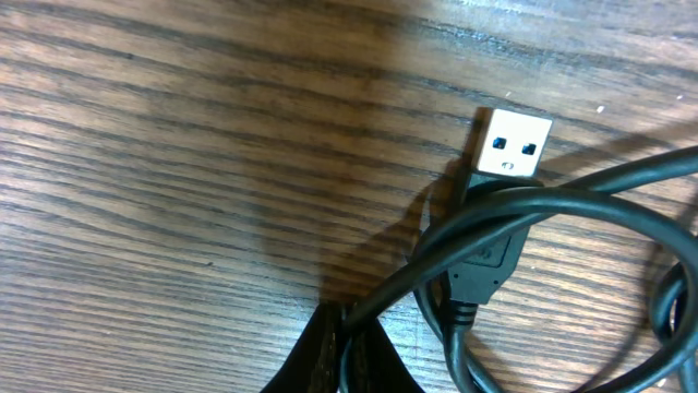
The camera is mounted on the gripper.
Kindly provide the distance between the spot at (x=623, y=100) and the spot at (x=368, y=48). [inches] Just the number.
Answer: 2.0
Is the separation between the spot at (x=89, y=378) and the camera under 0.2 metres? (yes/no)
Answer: yes
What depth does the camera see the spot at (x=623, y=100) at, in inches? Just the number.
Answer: 2.7
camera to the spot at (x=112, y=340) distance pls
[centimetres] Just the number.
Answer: 10.3
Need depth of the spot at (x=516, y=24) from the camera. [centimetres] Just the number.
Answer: 6.4
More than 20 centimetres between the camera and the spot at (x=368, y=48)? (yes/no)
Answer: no
